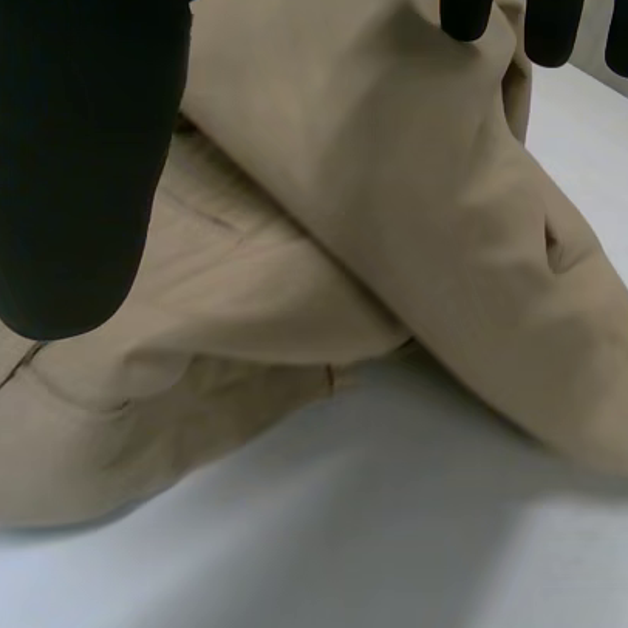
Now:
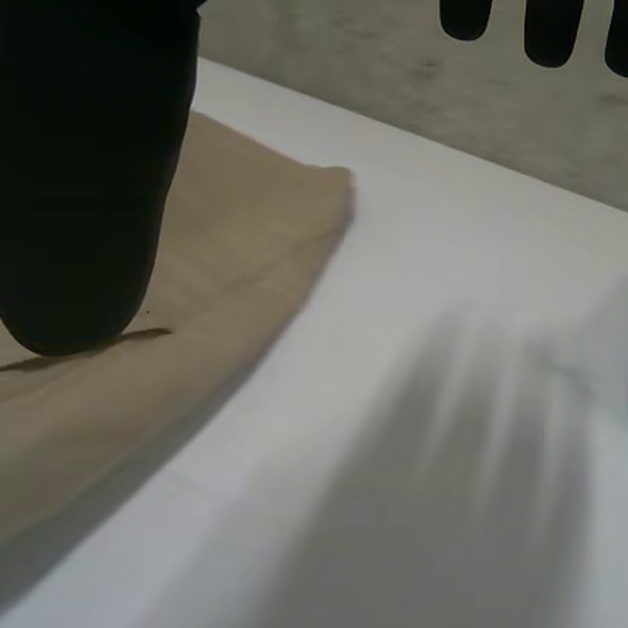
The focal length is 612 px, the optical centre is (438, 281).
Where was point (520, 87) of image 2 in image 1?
out of view
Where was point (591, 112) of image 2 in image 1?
out of view
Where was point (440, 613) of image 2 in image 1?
out of view
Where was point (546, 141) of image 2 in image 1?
out of view
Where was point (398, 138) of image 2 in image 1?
out of view
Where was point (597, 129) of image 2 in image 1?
out of view
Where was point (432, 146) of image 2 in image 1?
out of view
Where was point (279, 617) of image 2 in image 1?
out of view
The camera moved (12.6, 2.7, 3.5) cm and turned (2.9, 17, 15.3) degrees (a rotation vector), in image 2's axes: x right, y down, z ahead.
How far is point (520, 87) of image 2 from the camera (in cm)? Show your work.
Match in image 1: out of view, so can't triangulate
Estimated depth ≈ 64.6 cm
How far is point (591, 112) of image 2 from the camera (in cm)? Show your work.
Match in image 1: out of view, so can't triangulate
Estimated depth ≈ 64.0 cm
